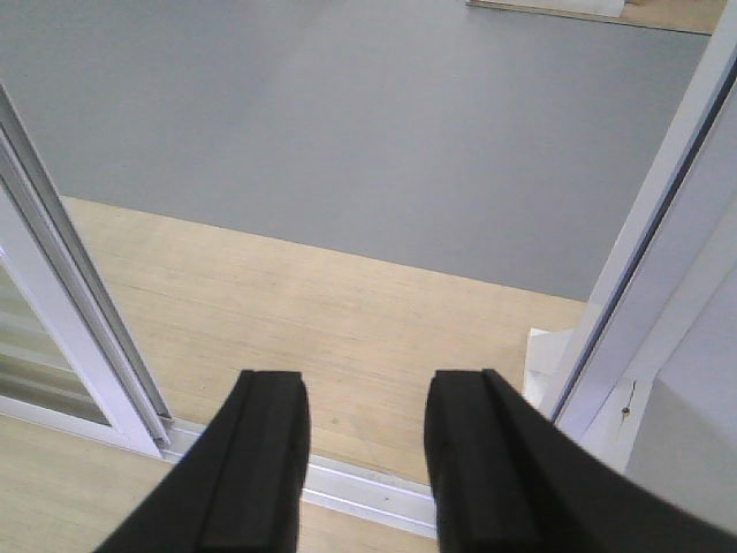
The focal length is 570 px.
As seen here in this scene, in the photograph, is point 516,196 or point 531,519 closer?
point 531,519

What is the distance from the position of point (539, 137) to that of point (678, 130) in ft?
4.829

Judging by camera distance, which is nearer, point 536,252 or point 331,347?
point 331,347

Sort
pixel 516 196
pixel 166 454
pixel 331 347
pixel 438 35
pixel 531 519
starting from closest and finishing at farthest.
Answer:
1. pixel 531 519
2. pixel 166 454
3. pixel 331 347
4. pixel 516 196
5. pixel 438 35

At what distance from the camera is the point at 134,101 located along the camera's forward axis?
1.938 m

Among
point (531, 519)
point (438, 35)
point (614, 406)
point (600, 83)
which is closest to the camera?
point (531, 519)

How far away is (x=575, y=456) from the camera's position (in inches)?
3.44

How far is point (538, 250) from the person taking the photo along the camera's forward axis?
148.4 cm

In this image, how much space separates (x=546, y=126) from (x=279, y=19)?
3.945ft

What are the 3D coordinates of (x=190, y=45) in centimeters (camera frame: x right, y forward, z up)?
(-68.6, 220.4, 82.1)

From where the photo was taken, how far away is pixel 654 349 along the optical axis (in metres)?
0.515

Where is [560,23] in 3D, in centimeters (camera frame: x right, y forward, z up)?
(77.5, 236.2, 96.7)

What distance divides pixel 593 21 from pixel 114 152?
192.8cm

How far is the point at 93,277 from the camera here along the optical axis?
78.6cm

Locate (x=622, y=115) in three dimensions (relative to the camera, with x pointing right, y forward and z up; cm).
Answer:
(83.7, 192.1, 48.0)

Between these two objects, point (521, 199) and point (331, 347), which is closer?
point (331, 347)

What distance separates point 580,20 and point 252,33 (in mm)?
1343

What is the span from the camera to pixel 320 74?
81.81 inches

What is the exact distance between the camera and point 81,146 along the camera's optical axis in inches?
69.49

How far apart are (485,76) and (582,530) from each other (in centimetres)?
216.2

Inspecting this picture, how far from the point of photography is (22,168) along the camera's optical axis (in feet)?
1.997

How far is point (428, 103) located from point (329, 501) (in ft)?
4.483

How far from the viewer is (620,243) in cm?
52.6
